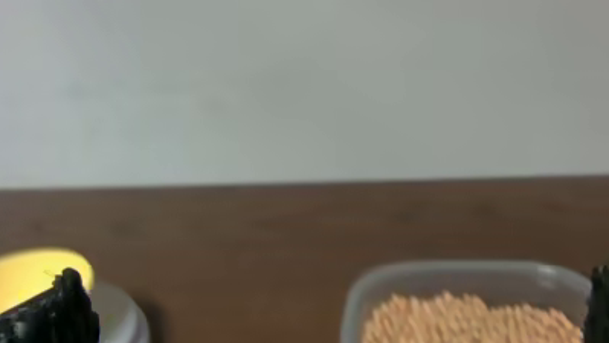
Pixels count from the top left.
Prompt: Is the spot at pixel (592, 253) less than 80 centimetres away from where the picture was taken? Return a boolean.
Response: True

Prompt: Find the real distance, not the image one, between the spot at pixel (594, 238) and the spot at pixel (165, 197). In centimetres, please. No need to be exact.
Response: Best guess: 50 centimetres.

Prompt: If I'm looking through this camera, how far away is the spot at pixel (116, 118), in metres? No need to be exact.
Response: 0.66 metres or so.

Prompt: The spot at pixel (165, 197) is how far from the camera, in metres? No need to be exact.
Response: Maybe 0.67 metres.

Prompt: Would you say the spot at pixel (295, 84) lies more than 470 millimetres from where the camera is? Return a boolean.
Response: True

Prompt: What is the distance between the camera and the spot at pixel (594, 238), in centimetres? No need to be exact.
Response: 46 centimetres or so.

